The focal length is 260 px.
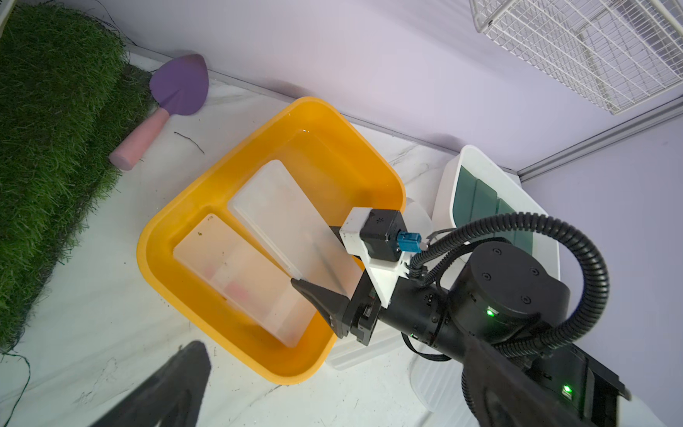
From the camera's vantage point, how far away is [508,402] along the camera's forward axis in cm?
7.5

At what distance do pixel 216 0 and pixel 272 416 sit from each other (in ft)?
1.741

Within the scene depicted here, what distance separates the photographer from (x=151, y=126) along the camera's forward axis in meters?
0.353

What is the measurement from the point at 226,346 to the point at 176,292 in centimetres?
7.6

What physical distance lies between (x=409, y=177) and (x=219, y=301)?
439 mm

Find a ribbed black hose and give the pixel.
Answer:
[539, 225]

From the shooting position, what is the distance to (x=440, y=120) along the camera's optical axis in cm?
60.8

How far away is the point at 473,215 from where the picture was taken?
23.60 inches

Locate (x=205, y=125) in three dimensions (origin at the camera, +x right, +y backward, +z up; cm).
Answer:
(-21.4, -40.8, 13.1)

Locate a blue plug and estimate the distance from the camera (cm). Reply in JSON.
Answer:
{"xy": [407, 239], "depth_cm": 21.0}

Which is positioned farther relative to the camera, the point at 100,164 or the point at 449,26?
the point at 449,26

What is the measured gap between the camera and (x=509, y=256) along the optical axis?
211 mm

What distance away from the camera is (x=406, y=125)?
62.1 centimetres

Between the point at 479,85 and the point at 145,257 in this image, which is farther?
the point at 479,85

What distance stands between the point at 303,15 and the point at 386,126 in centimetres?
29.8

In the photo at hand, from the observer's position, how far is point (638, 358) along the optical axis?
604 millimetres

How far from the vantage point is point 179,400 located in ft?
0.262

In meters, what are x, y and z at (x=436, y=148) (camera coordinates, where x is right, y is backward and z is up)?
(0.256, -0.696, 0.165)
